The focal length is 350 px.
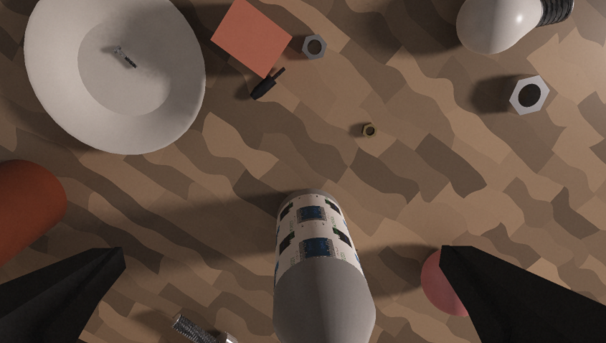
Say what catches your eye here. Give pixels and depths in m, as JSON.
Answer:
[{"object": "plug", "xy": [265, 85], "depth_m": 0.306}, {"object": "bolt", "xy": [123, 55], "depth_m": 0.293}, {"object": "block", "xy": [251, 37], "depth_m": 0.255}, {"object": "nut", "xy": [322, 47], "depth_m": 0.298}, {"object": "plate", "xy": [108, 81], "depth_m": 0.304}, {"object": "bulb", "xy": [505, 21], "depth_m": 0.259}]

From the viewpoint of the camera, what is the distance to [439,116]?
334 millimetres

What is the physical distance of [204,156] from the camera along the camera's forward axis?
335 mm

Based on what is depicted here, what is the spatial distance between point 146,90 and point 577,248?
0.48 meters

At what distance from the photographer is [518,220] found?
376 mm

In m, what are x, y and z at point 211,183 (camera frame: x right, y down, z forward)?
(-0.090, 0.012, 0.344)

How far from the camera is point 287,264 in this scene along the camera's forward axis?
9.57 inches

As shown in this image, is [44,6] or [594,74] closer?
[44,6]

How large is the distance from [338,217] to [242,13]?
0.594 ft

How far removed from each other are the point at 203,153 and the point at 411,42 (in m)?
0.22

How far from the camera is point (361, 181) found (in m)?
0.35

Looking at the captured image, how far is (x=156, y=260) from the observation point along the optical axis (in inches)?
14.55

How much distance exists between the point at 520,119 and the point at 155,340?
18.07 inches

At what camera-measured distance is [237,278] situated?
382 millimetres

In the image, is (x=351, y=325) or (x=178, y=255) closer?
(x=351, y=325)

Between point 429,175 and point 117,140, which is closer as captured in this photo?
point 117,140

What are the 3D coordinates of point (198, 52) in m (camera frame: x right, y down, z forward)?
(-0.085, -0.097, 0.284)

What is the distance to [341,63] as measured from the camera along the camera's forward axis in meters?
0.31
